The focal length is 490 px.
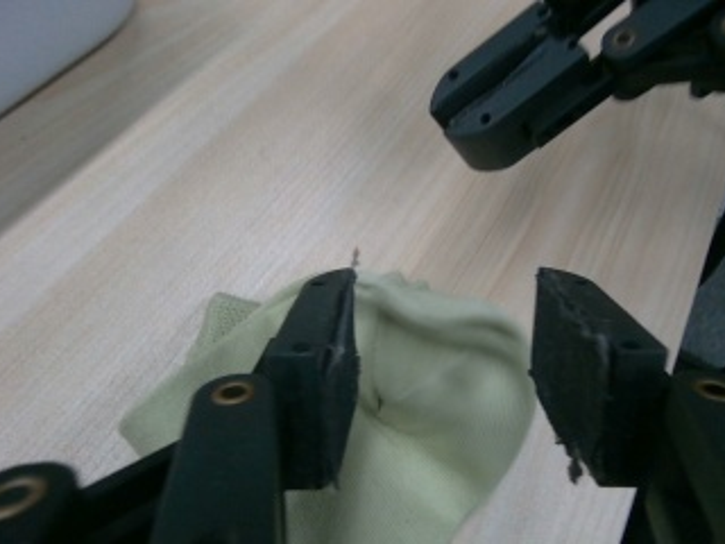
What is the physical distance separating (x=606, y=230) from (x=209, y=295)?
15.6 cm

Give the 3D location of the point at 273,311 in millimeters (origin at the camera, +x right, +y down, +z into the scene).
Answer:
(-26, 12, 149)

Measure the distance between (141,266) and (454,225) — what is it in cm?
10.9

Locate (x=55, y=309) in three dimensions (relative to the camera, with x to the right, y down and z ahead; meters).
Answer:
(-0.091, 0.011, 0.155)

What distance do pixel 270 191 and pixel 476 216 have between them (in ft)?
0.257

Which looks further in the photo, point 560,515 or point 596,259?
point 596,259

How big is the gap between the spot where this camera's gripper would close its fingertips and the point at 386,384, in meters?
0.050

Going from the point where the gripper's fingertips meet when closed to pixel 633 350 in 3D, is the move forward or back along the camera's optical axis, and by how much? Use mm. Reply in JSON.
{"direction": "back", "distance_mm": 44}

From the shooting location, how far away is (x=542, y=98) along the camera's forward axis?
12.1 cm

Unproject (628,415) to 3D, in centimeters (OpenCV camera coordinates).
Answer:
(4.0, 2.2, 7.0)

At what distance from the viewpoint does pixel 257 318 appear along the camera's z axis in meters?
0.148

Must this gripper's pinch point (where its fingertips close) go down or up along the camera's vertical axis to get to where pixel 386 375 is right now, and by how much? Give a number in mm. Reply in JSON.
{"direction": "down", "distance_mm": 25}

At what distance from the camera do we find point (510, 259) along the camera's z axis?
18.4 cm

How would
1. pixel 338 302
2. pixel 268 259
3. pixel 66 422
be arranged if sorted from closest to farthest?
pixel 338 302 < pixel 66 422 < pixel 268 259

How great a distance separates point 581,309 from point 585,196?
0.139 m

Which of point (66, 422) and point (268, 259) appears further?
point (268, 259)

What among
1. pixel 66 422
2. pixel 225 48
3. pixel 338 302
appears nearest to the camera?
pixel 338 302

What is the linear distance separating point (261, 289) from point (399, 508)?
0.263 feet

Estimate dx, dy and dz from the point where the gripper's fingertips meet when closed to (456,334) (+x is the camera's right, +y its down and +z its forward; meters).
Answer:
(0.010, 0.012, 0.044)

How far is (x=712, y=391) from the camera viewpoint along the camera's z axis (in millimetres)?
64

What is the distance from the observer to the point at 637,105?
0.231m

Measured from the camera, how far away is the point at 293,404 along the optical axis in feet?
0.237

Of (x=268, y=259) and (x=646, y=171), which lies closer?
(x=268, y=259)

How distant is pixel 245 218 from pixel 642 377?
0.139 meters

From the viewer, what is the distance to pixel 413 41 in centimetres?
22.5

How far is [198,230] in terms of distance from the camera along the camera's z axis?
17.2cm

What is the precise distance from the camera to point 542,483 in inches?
5.98
